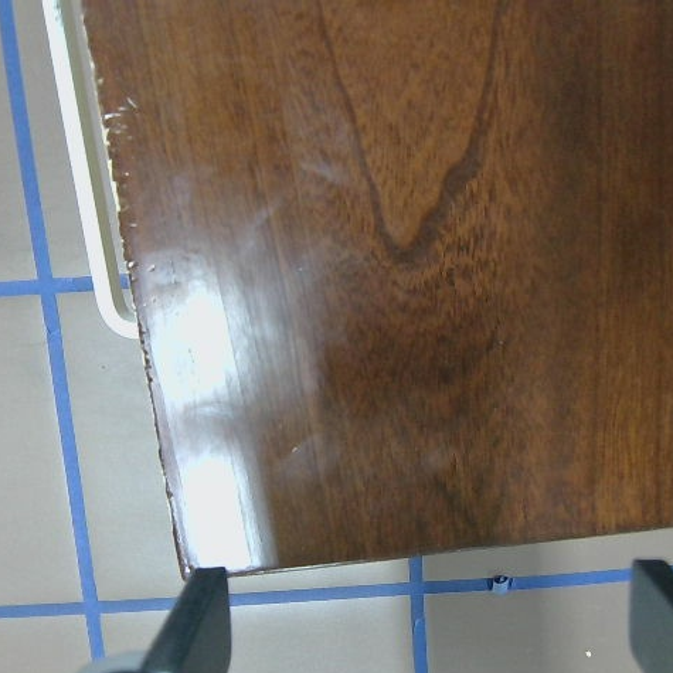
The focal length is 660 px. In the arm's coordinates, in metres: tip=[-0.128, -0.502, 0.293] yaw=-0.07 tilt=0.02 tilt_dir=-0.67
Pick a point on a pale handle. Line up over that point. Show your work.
Pale handle: pixel (87, 183)
Where the gripper would land: (403, 462)
Gap right in the picture ≈ -0.135 m
Gap up in the picture ≈ 0.114 m
Picture right, in the arm's axes = (cos(yaw), sin(yaw)) = (cos(-0.07), sin(-0.07)) = (0.998, -0.070)
Picture up, in the arm's axes = (-sin(yaw), cos(yaw)) = (0.070, 0.998)
Move = gap right × picture right + gap up × picture up = -0.135 × (0.998, -0.070) + 0.114 × (0.070, 0.998) = (-0.127, 0.123) m
Target = tip + move = (-0.128, -0.502) + (-0.127, 0.123) = (-0.255, -0.379) m
Distance to move = √((-0.127)² + 0.123²) = 0.177 m
Lined up already (within 0.02 m)? 0.177 ≥ 0.02, so no
